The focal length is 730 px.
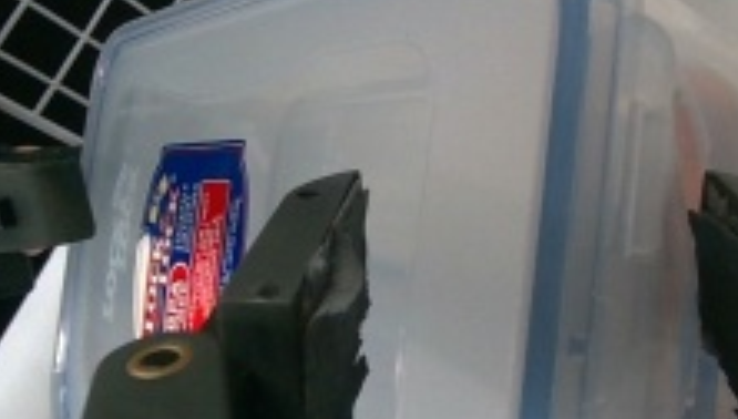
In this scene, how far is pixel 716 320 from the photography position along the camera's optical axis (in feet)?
0.275

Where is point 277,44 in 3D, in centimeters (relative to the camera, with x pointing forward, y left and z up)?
(15.3, 1.8, 3.4)

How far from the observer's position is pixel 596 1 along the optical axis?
0.078 m

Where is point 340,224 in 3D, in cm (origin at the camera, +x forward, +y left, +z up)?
(8.5, 0.3, -0.2)

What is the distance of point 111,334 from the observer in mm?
202

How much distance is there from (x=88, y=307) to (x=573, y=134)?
17.5cm

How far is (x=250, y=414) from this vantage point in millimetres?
70

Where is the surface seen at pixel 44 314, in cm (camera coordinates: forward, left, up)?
(45.7, 18.8, -6.1)

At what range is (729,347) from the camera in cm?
8.1

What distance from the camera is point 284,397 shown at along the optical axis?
69mm

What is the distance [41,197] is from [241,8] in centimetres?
8.3

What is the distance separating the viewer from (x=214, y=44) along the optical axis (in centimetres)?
17.9

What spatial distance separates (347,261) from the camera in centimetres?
8.4

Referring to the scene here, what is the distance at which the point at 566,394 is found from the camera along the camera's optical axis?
7.7cm

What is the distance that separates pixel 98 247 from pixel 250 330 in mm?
163
